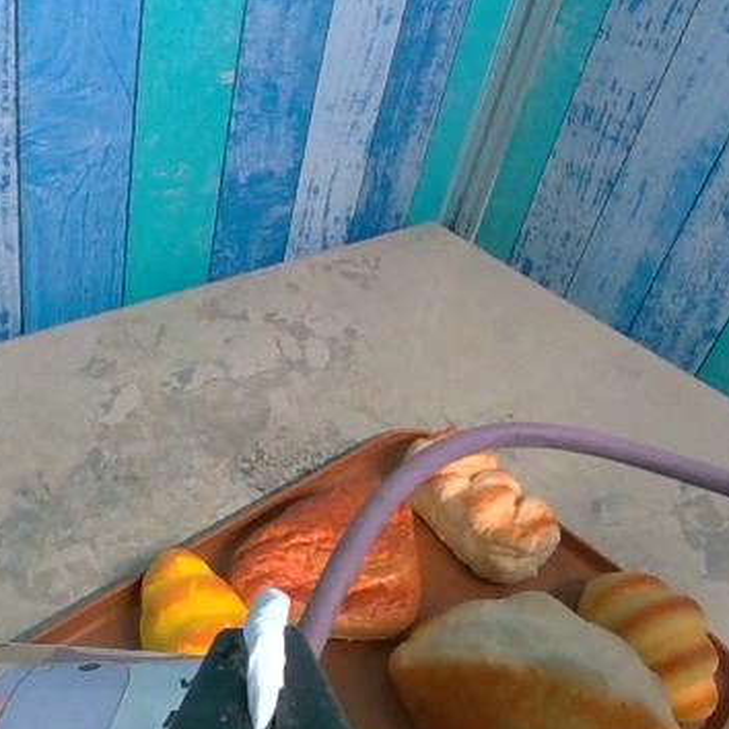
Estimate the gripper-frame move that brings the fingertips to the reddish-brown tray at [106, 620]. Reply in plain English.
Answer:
It's 3.2 inches to the left, 9.3 inches down and 10.2 inches forward.
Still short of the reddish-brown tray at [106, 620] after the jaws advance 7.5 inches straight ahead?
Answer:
Yes
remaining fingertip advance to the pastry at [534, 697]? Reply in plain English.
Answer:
8.0 inches.
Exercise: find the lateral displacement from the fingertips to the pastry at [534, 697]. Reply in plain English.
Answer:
Estimate: 5.2 inches to the right.
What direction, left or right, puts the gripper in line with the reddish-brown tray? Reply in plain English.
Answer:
Going by the photo, left.
